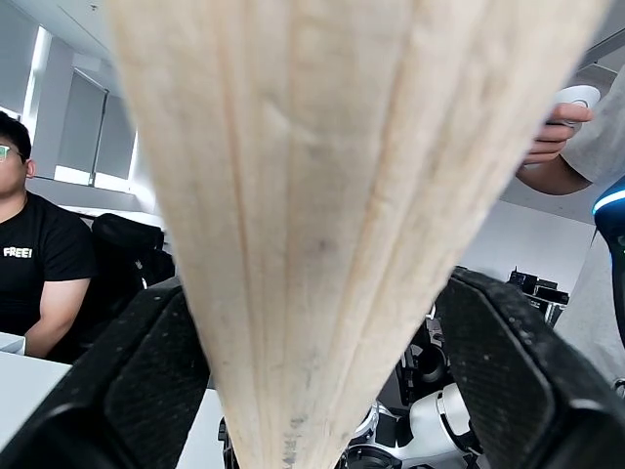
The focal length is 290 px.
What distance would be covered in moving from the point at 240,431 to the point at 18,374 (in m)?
0.74

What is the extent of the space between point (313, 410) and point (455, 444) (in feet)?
1.05

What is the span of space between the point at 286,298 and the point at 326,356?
0.02 metres

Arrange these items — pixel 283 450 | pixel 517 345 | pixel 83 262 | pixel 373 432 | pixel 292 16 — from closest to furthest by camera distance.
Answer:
1. pixel 292 16
2. pixel 517 345
3. pixel 283 450
4. pixel 373 432
5. pixel 83 262

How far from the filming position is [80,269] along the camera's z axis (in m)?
0.94

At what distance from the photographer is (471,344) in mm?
68

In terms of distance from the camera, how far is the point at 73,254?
934 millimetres

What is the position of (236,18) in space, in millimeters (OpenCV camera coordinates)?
(-10, -26, 33)

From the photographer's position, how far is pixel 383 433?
0.34 meters

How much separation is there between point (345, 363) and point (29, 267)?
1180 mm

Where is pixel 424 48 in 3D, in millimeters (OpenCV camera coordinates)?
(12, -24, 35)

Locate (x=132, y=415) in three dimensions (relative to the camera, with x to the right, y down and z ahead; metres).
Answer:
(-0.034, 0.029, 0.053)

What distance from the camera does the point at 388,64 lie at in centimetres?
3.6

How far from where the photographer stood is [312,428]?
0.08m

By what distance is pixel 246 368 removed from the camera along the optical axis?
2.64 inches

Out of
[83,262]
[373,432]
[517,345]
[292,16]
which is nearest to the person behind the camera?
[292,16]

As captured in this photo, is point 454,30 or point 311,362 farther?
point 311,362

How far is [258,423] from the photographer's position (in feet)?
0.27

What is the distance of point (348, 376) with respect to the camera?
69 millimetres

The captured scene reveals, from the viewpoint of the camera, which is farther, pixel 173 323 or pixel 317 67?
pixel 173 323

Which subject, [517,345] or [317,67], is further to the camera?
[517,345]
